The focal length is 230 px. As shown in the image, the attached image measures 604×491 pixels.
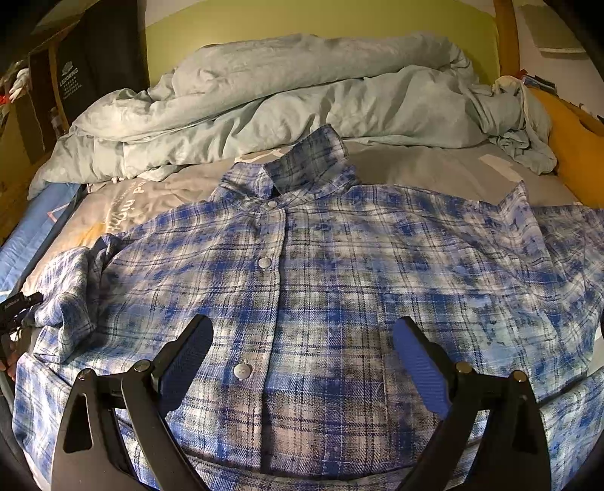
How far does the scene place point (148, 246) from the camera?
28.3cm

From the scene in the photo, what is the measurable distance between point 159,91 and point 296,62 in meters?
0.365

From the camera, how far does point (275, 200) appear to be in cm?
29.4

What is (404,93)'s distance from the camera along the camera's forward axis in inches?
14.58

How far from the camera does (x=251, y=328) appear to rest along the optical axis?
0.569 ft

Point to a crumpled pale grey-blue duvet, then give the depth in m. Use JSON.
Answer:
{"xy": [302, 98], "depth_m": 0.384}

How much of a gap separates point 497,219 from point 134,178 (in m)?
0.759

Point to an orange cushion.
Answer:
[577, 151]

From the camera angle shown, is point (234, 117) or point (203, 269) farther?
point (234, 117)

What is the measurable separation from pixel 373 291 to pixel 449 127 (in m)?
0.446

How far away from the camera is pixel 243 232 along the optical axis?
0.875 ft

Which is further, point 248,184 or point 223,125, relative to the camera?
point 223,125

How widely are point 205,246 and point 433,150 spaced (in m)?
0.449

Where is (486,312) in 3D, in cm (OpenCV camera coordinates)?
(15.6, 5.1, 14.5)

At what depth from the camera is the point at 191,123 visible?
1.352ft

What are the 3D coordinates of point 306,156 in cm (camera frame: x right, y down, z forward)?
(0.7, -11.7, 27.0)

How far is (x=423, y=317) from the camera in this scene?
0.159 meters

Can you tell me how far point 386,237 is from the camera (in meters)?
0.229

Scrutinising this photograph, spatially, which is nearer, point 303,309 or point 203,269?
point 303,309
